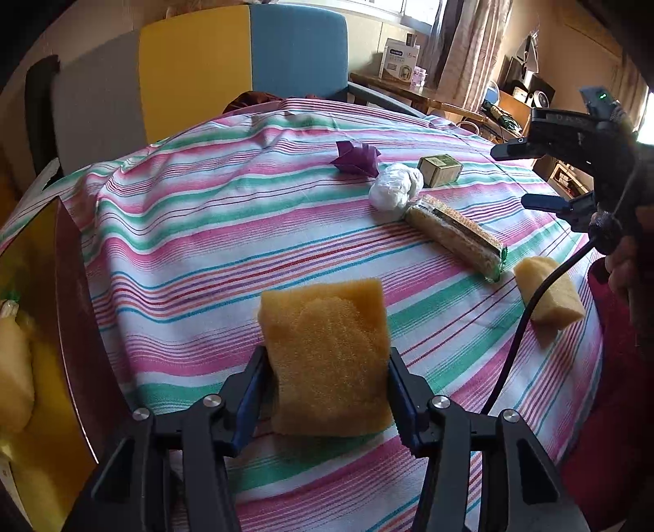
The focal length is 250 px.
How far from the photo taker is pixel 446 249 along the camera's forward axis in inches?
8.14

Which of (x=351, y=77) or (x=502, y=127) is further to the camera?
(x=502, y=127)

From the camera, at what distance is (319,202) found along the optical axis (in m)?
0.221

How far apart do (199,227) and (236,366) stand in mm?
121

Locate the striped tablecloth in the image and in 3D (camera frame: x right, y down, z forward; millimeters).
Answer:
(204, 228), at (-96, -46, 182)

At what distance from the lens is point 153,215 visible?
0.190 m

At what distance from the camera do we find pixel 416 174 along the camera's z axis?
221mm

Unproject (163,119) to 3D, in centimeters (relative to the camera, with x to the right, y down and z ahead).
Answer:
(-52.5, -54.3, 55.5)

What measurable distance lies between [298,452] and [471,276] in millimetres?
188

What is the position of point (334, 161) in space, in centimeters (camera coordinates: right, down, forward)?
(1.1, -13.5, 24.9)

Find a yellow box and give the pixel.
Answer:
(45, 336)

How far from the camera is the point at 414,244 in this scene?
20.4 centimetres

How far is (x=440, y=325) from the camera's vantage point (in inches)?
6.16

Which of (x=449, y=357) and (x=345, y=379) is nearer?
(x=345, y=379)

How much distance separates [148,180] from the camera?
0.230m

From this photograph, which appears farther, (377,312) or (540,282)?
(540,282)

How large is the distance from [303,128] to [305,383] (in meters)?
0.357

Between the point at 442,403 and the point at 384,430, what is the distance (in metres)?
0.053

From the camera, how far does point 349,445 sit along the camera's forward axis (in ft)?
0.344
